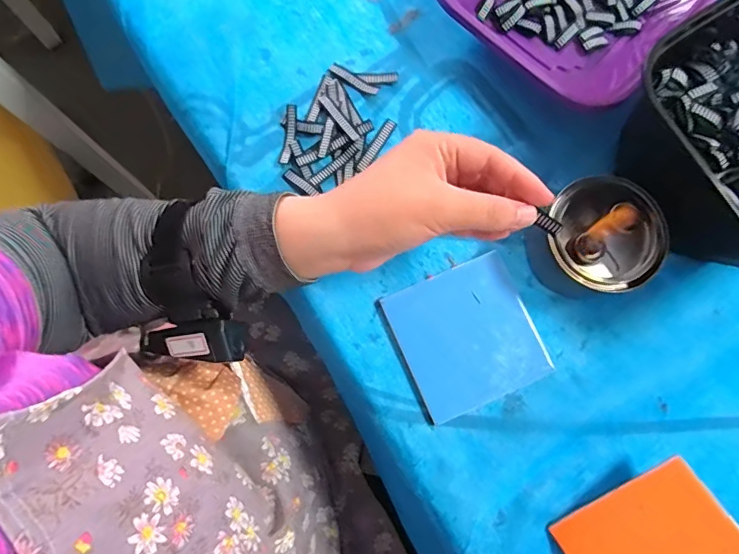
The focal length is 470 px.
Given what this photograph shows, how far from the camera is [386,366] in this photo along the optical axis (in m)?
0.36

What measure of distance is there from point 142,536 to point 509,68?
1.387 ft

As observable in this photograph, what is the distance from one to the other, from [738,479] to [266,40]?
0.50m

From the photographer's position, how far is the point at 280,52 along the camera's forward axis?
0.40m

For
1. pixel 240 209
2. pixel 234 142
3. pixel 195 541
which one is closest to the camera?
pixel 195 541

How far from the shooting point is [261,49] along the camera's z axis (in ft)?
1.31

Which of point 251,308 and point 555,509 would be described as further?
point 251,308

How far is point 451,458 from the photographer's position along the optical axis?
1.139 feet

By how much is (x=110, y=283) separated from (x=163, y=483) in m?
0.14

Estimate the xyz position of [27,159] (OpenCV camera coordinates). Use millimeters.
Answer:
(-619, -213, 814)

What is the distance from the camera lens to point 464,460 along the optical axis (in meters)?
0.35

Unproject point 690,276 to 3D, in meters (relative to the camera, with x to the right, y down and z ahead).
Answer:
(0.248, -0.001, 0.384)

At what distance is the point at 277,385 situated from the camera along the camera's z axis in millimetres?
470

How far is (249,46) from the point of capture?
398 millimetres

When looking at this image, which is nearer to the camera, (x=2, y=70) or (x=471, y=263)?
(x=471, y=263)

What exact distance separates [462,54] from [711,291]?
10.76 inches

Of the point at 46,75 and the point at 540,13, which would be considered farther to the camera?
the point at 46,75

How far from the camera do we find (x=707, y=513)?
1.056ft

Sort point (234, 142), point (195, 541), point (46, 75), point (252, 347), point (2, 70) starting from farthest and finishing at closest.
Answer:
point (46, 75), point (2, 70), point (252, 347), point (234, 142), point (195, 541)

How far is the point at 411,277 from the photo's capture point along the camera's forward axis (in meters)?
0.37

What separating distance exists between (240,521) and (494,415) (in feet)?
0.63

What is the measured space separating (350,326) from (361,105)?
183 millimetres

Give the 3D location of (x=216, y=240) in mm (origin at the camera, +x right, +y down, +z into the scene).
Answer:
(-97, -23, 292)
